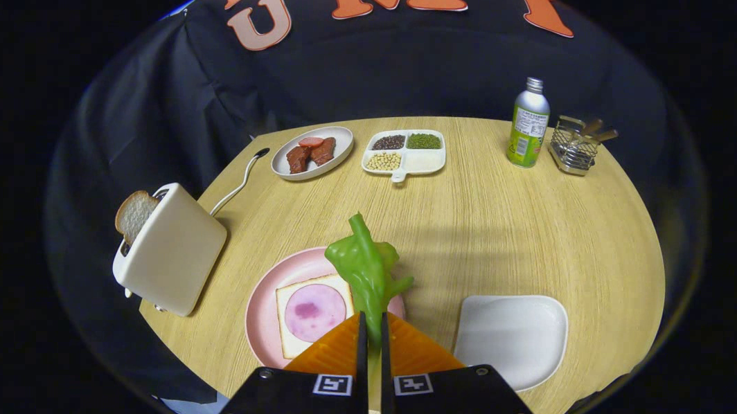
**Question:** Relative to the white tray located at (513, 336), how far back does the round wooden worktop located at (493, 228) sit?
Options: 23 mm | 112 mm | 11 mm | 51 mm
**Answer:** 112 mm

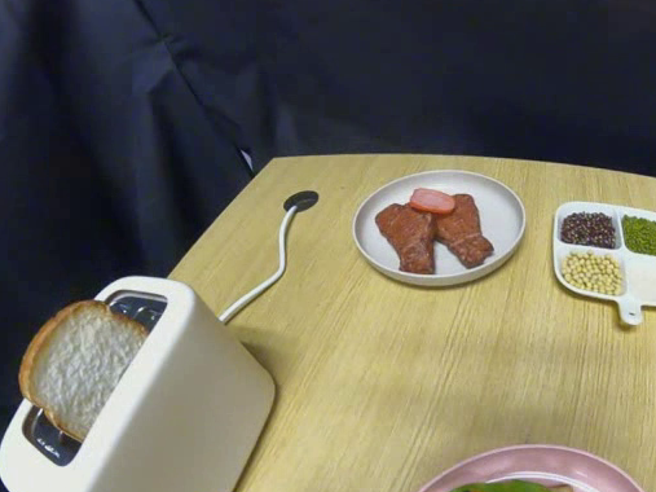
**Question:** Relative to pixel (242, 422), how far back does pixel (40, 268) sit?
Options: 189 mm | 394 mm | 44 mm | 91 mm
**Answer:** 394 mm

